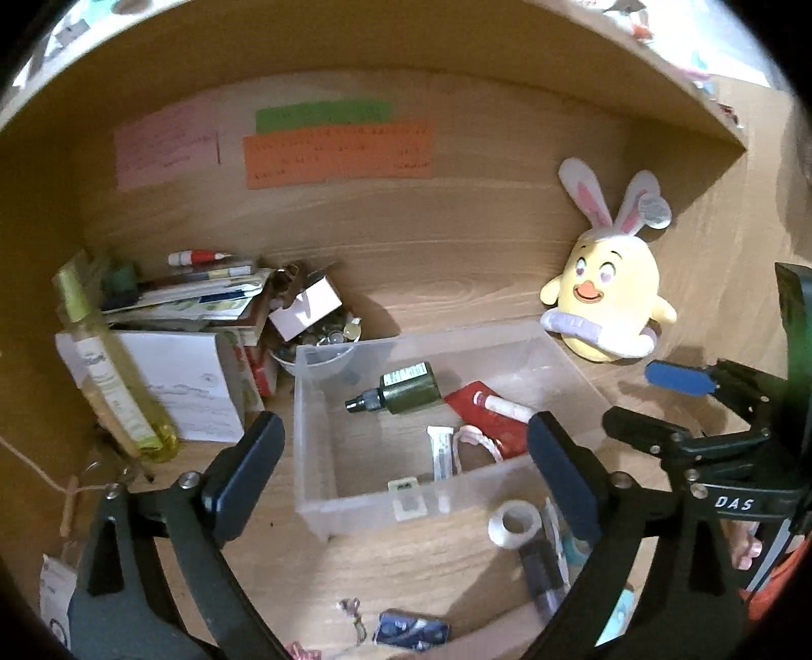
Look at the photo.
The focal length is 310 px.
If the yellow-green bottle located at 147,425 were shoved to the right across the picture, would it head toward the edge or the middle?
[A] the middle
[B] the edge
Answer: A
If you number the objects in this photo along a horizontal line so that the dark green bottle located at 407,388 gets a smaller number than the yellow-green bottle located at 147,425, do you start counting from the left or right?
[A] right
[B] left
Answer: A
